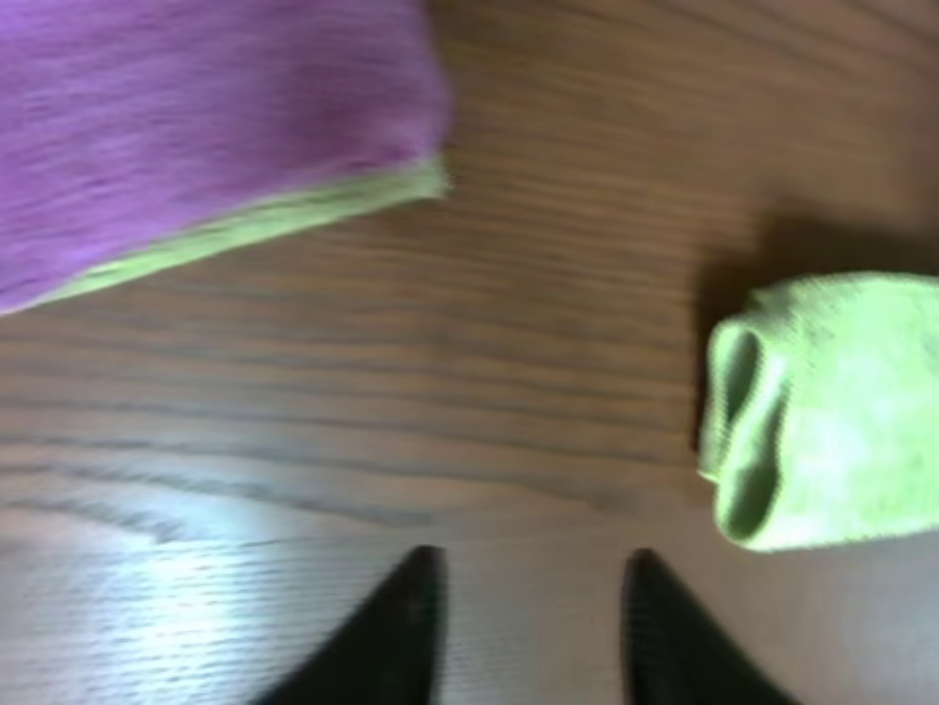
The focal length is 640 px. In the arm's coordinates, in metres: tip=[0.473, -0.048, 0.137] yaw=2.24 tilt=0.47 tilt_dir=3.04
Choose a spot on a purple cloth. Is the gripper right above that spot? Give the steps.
Purple cloth: pixel (108, 118)
Going straight down, the gripper lands at: (390, 397)
Error right in the image ≈ -0.069 m
Error up in the image ≈ 0.079 m
Image right, in the arm's axes = (cos(yaw), sin(yaw)) = (cos(2.24), sin(2.24)) = (-0.620, 0.784)
Image up, in the arm's axes = (-sin(yaw), cos(yaw)) = (-0.784, -0.620)
Move = error right × image right + error up × image up = -0.069 × (-0.620, 0.784) + 0.079 × (-0.784, -0.620) = (-0.019, -0.103) m
New position = tip + move = (0.473, -0.048) + (-0.019, -0.103) = (0.454, -0.151) m
Length of the move = √((-0.019)² + (-0.103)²) = 0.105 m
Lined up (within 0.02 m)? 0.105 ≥ 0.02, so no
